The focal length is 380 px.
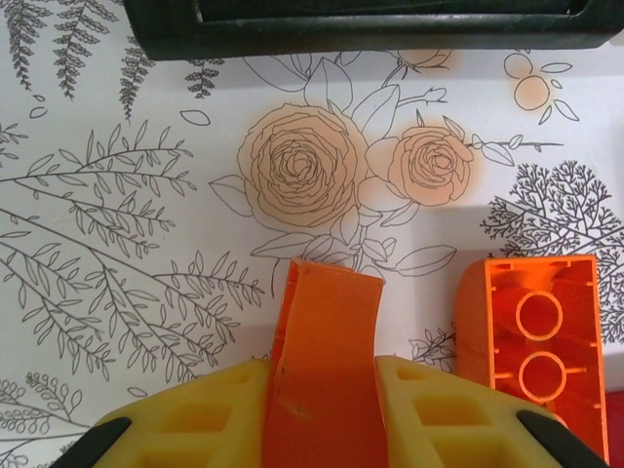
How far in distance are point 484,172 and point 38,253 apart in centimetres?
14.0

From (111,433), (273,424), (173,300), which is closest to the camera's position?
(111,433)

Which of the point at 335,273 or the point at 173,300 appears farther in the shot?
the point at 173,300

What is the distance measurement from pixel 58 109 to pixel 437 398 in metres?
0.129

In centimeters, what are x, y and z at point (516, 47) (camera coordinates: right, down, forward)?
(5.3, -4.9, 9.9)

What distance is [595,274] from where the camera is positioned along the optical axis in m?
0.100

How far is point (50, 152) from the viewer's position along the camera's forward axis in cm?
11.3

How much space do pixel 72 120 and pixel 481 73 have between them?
0.130 meters

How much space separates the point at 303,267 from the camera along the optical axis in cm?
9.3

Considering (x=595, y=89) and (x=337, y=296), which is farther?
(x=595, y=89)

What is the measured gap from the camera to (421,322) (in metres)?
0.119

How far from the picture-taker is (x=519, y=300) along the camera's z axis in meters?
0.100

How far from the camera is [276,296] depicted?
116mm

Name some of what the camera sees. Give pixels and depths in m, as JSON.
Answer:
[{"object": "black container", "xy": [361, 23], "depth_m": 0.088}, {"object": "orange lego", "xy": [324, 352], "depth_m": 0.087}]

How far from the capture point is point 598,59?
5.02 inches

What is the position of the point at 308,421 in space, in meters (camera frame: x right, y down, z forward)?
(-0.001, 0.041, 0.083)

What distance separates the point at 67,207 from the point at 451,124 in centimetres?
12.2

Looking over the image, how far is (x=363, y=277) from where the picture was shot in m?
0.095
